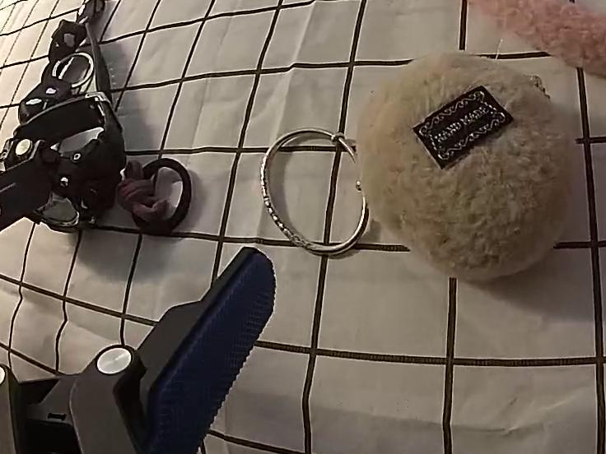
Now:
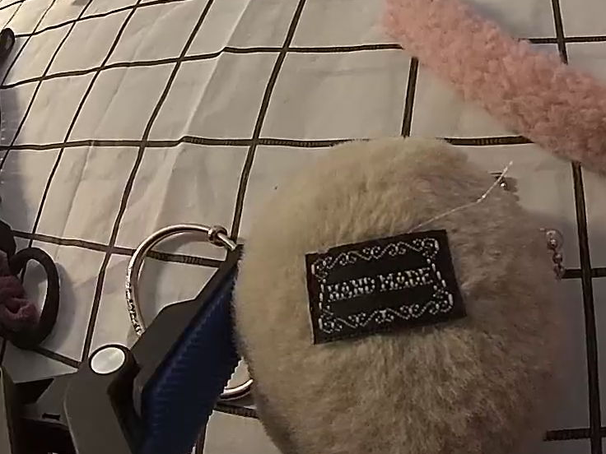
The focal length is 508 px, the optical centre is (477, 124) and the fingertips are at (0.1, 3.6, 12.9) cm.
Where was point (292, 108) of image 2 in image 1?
[377, 38]
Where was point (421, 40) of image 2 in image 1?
out of view
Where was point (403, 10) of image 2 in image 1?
out of view
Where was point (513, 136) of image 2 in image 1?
[536, 52]
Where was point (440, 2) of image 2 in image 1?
out of view
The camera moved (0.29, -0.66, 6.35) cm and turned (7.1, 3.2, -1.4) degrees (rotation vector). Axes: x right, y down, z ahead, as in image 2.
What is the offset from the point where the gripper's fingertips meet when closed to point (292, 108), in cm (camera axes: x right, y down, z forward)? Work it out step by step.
Match in image 1: (377, 38)
Lens distortion: too large to triangulate
Estimated depth ≈ 14.9 cm
Right of the camera ≈ -5.7 cm
Down from the camera ≈ -0.5 cm
Offset = (right, down, depth) - fingertips = (-5.7, -0.5, 14.9) - (0.1, 3.6, 12.9) = (-5.8, -4.1, 2.0) cm
Between the fingers? no
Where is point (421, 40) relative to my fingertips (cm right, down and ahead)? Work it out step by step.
Match in image 1: out of view, so can't triangulate
Estimated depth ≈ 14.7 cm
Right of the camera = (x - centre x) × depth / focal length = (421 - 477) × 14.7 / 508 = -1.6 cm
Down from the camera = (y - centre y) × depth / focal length = (40 - 124) × 14.7 / 508 = -2.4 cm
Offset = (right, down, depth) - fingertips = (-1.6, -2.4, 14.7) - (0.1, 3.6, 12.9) = (-1.7, -6.0, 1.8) cm
Between the fingers? no
